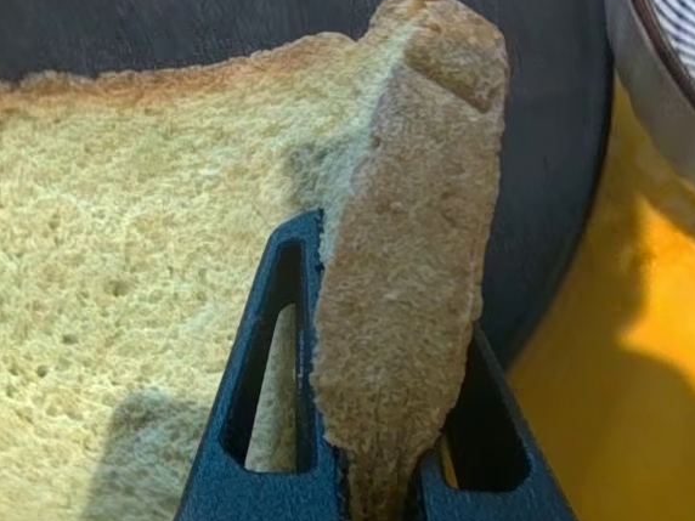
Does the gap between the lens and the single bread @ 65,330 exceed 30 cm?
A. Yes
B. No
B
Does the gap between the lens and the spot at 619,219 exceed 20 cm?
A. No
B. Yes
A
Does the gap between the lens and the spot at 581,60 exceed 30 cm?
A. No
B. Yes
A
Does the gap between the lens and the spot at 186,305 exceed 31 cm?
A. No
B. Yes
A
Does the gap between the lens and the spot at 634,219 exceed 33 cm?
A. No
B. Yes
A
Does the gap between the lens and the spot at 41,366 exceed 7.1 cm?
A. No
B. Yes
B
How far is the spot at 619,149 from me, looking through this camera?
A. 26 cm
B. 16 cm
B
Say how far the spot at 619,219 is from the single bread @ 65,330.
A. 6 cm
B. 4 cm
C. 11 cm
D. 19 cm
C
